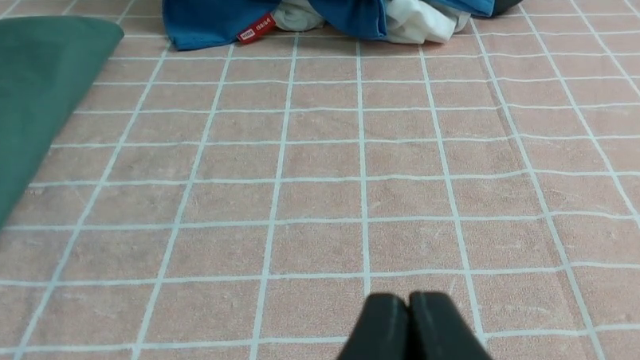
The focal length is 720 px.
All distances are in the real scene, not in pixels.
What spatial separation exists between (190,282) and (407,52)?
0.280 metres

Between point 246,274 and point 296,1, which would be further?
point 296,1

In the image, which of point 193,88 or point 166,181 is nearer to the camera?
point 166,181

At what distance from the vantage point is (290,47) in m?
0.561

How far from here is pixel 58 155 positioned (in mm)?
439

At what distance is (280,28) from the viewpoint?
58.6 cm

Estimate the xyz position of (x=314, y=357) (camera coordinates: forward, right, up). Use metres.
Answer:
(0.304, -0.002, -0.074)

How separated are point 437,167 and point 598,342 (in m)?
0.146

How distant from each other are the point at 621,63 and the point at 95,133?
369 mm

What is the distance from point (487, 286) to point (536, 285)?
23 millimetres

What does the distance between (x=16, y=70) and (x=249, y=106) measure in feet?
0.470

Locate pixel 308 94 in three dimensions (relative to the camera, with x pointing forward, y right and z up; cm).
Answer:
(49.7, -0.8, 5.9)

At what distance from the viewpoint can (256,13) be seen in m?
0.567

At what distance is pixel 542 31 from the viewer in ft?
1.864

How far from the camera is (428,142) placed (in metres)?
0.440

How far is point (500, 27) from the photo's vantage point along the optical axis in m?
0.577

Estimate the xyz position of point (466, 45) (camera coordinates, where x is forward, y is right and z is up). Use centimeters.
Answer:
(55.4, 11.4, 10.5)

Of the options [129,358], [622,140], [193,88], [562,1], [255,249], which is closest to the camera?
[129,358]

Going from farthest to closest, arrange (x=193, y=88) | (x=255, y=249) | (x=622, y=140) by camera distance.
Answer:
(x=193, y=88) → (x=622, y=140) → (x=255, y=249)

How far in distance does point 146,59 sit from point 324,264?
0.268 metres

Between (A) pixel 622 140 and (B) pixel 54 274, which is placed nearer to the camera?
(B) pixel 54 274

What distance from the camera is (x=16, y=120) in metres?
0.419

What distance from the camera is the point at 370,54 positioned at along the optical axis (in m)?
0.547
